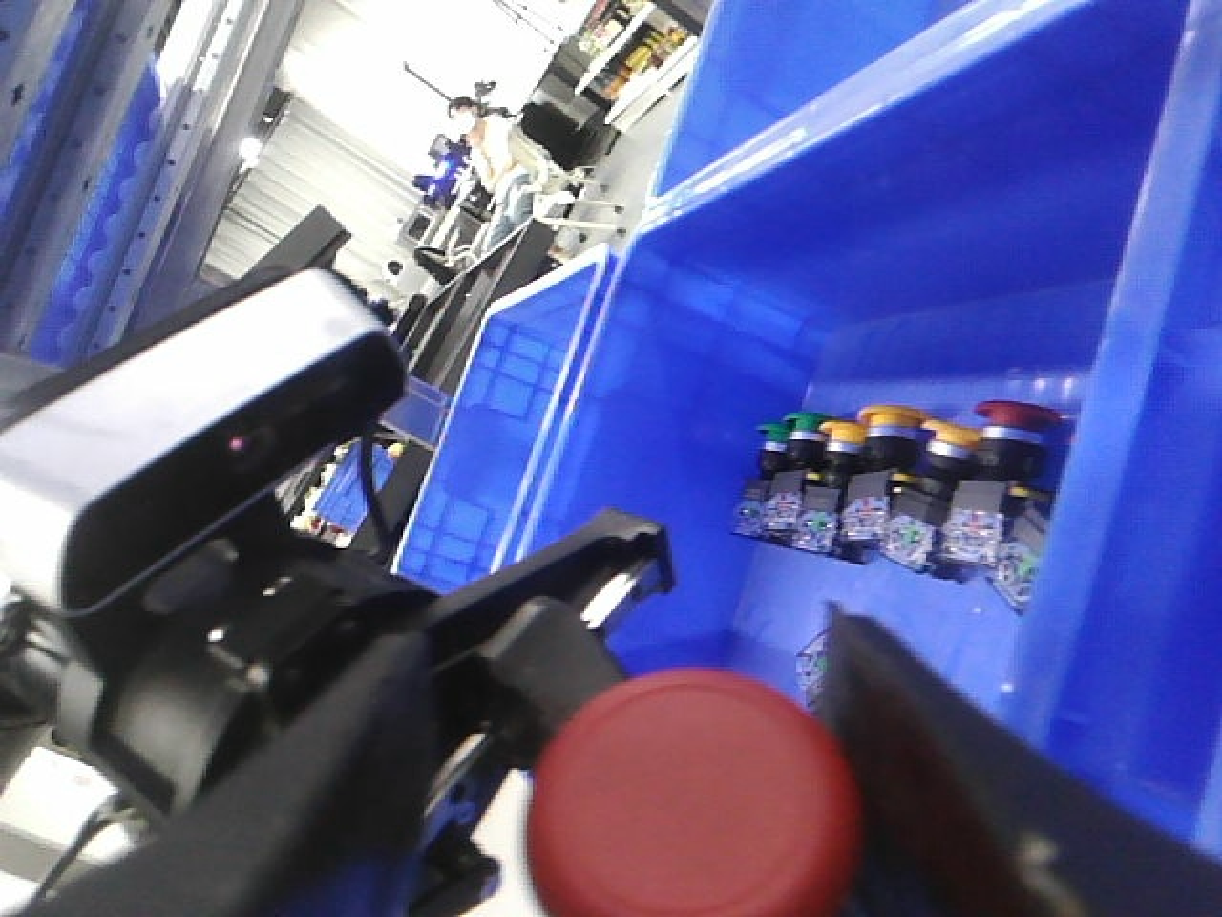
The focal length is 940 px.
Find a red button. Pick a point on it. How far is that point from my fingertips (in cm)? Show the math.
Where the fingertips would meet: pixel (629, 695), depth ≈ 11.7 cm
Red button: pixel (694, 797), depth ≈ 9.9 cm
Forward = object depth − fingertip depth = 9.9 − 11.7 = -1.8 cm
Right of the fingertips ≈ 0.6 cm
Down from the fingertips ≈ 0.6 cm
Distance = √(forward² + right² + down²) = √((-1.8)² + 0.6² + 0.6²) = 2.0 cm
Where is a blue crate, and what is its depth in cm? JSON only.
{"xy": [464, 526], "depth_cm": 100.3}
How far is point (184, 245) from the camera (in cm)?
94.0
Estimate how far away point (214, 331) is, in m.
0.169
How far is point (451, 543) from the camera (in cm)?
99.9
